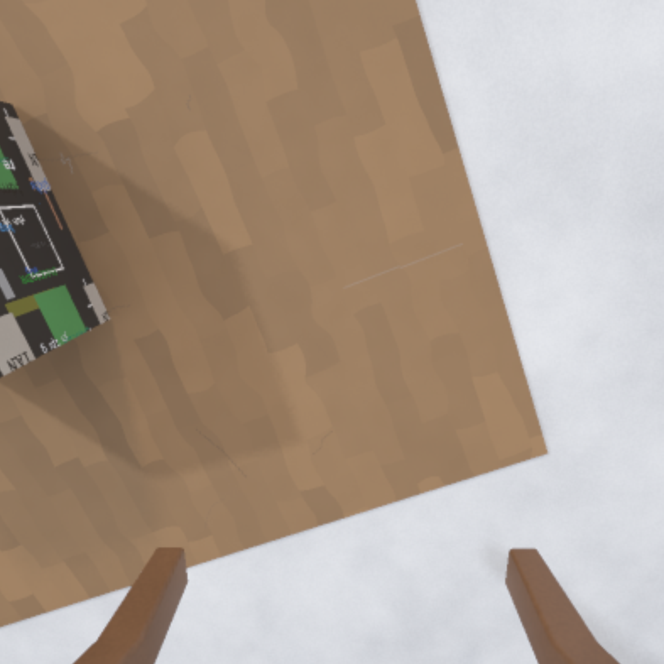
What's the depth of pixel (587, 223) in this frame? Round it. about 7 in
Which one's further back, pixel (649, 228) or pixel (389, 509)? pixel (389, 509)
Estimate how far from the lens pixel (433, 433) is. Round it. about 8 in
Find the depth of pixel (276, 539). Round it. about 8 in
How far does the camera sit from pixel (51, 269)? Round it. about 6 in
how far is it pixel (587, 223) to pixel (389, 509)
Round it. about 5 in
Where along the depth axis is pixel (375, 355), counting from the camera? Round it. about 7 in
